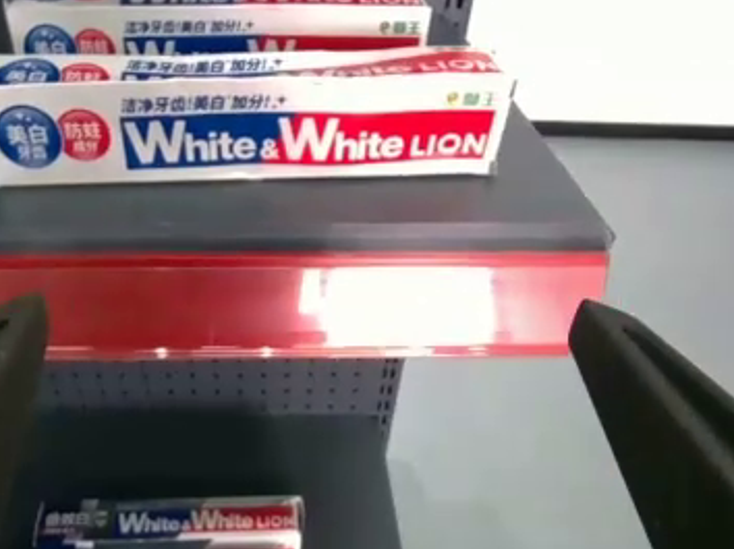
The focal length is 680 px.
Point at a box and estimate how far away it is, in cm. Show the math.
Location: (171, 19)
Edge pixels: (7, 19), (428, 19)
Size in the image = 428 - 7 = 421 px
Real size: about 20.9 cm
Depth = focal length * real size / size in the image = 680 * 20.9 / 421 = 33.8 cm
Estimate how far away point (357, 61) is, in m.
0.278
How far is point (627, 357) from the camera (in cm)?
10.7
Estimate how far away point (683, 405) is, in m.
0.096
